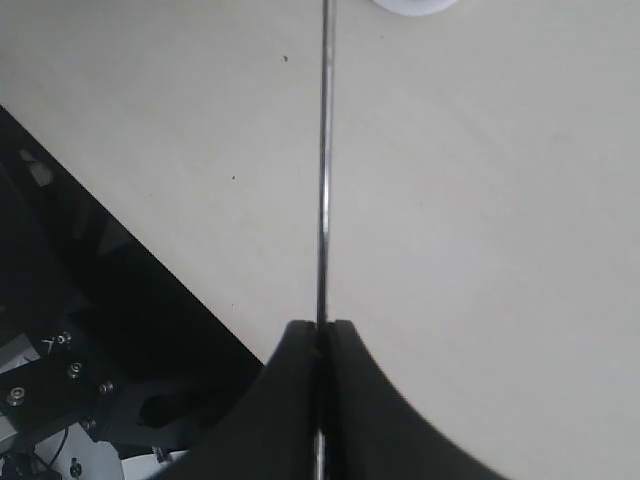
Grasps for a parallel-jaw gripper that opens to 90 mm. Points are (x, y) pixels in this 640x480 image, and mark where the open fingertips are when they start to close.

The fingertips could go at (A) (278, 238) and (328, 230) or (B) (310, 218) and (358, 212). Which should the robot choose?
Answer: B

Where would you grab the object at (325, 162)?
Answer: [[308, 218], [360, 210]]

